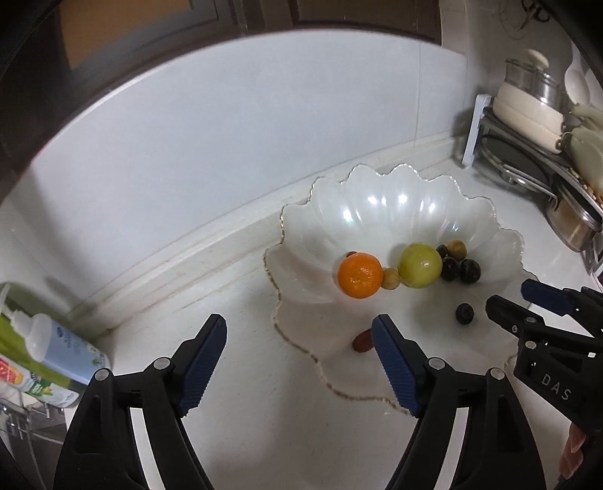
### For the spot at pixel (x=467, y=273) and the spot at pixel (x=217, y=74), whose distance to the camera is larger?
the spot at pixel (x=467, y=273)

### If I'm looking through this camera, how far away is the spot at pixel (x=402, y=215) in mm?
approximately 278 millimetres

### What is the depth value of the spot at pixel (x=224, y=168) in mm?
approximately 225 millimetres

